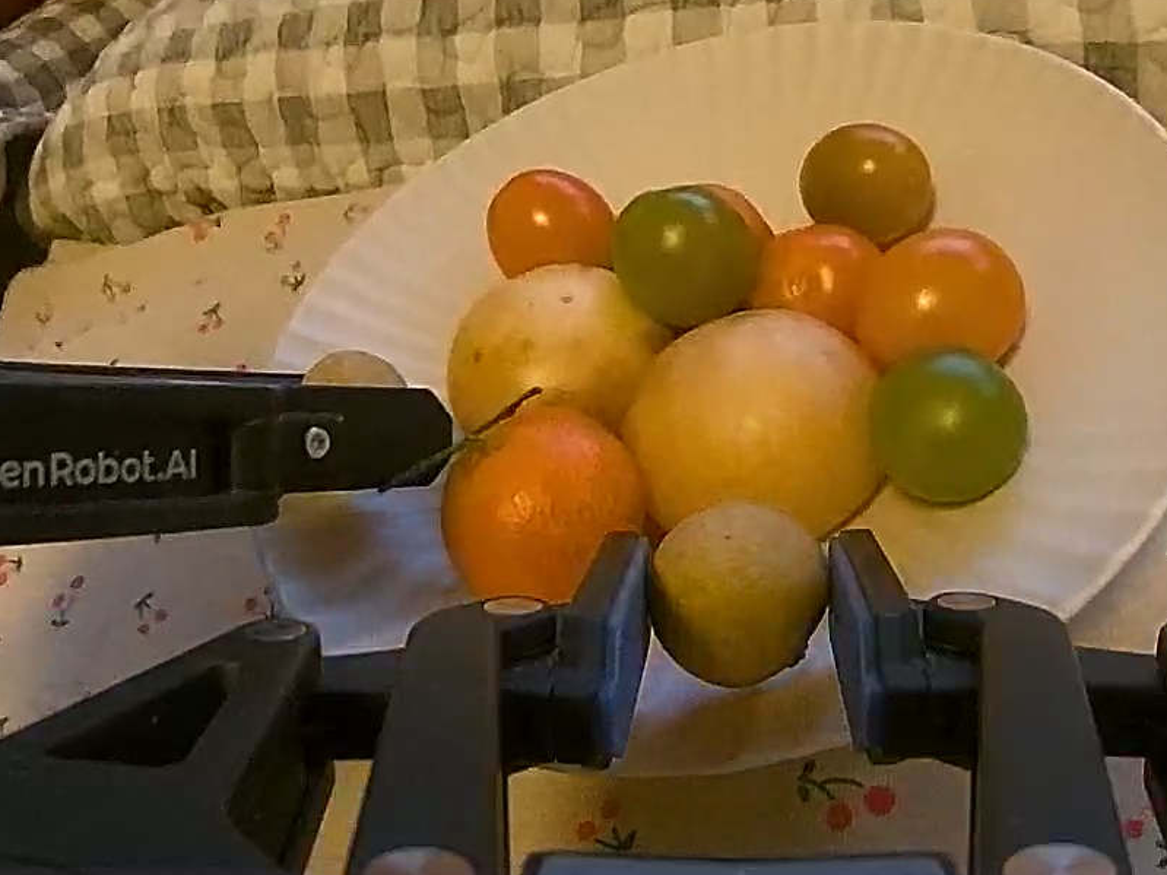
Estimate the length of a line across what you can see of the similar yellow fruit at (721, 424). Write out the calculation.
Actual size ≈ 4.5 cm
Edges: (624, 424), (869, 424)
Apparent size = 869 − 624 = 245 px
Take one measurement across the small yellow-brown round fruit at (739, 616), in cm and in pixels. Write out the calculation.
Actual size ≈ 2.4 cm
Edges: (739, 503), (739, 688)
Apparent size = 688 − 503 = 185 px
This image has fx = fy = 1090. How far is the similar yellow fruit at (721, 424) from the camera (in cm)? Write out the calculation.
Distance = focal length × actual size / apparent size = 1090 × 4.5 / 245 = 20.0 cm
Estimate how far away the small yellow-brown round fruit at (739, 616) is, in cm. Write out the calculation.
Distance = focal length × actual size / apparent size = 1090 × 2.4 / 185 = 14.1 cm
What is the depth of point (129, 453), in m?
0.114
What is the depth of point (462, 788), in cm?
6.7
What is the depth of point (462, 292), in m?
0.269
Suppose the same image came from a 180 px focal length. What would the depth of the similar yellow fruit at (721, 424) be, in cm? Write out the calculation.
Distance = focal length × actual size / apparent size = 180 × 4.5 / 245 = 3.3 cm
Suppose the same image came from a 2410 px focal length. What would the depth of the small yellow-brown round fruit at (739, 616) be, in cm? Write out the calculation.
Distance = focal length × actual size / apparent size = 2410 × 2.4 / 185 = 31.3 cm
